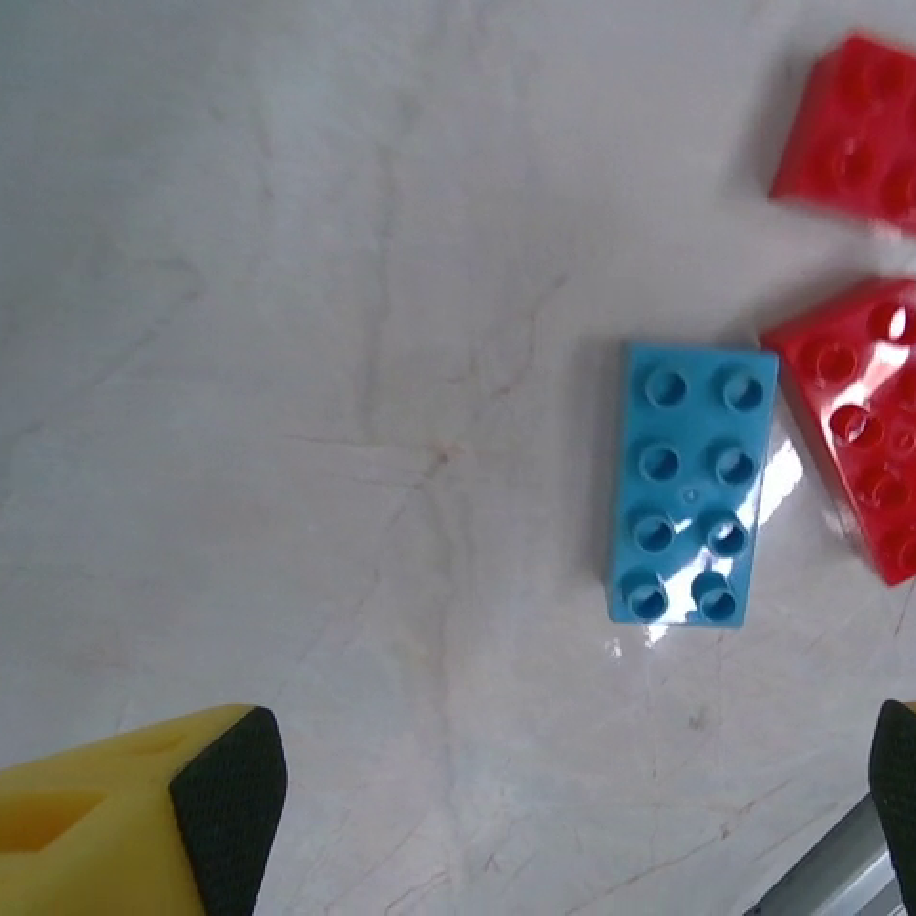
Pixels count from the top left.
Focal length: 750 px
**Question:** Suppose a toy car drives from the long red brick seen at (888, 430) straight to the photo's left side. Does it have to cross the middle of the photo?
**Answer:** yes

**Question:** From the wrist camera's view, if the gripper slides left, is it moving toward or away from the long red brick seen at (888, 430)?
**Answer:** away from

